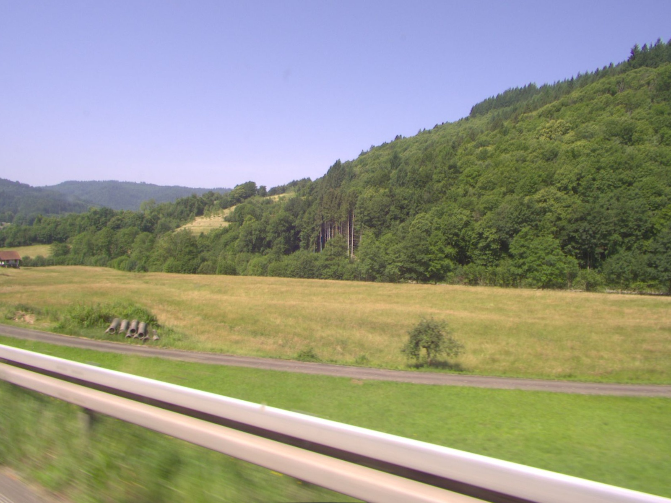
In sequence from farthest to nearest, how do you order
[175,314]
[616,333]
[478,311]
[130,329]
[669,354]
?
[478,311] > [175,314] > [616,333] > [669,354] > [130,329]

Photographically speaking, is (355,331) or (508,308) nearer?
(355,331)

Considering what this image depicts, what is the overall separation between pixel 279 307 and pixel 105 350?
33135 millimetres

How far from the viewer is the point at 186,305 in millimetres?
70130

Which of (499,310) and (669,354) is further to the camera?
(499,310)

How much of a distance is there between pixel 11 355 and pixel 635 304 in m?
89.4

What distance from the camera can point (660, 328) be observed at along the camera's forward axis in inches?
2035

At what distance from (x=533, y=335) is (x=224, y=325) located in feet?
127

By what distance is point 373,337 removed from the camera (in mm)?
49362

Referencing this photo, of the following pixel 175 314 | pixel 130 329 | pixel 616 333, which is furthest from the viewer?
pixel 175 314

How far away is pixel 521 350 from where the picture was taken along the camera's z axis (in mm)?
43735

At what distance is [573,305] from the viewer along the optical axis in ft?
247

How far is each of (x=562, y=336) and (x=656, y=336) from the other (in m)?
10.0

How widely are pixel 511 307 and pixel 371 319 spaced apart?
1256 inches

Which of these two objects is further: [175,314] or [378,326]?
[175,314]

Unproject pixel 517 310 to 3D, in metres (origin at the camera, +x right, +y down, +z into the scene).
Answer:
(30.16, 9.42, 69.10)

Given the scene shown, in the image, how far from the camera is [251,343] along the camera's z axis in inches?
1807

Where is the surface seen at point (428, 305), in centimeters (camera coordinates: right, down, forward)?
(1657, 930, 7379)

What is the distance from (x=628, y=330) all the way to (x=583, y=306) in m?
25.2

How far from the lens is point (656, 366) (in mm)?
39183

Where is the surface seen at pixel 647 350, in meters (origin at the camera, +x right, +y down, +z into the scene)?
(31.88, 9.78, 42.86)

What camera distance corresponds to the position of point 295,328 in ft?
178

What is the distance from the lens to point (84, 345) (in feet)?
120
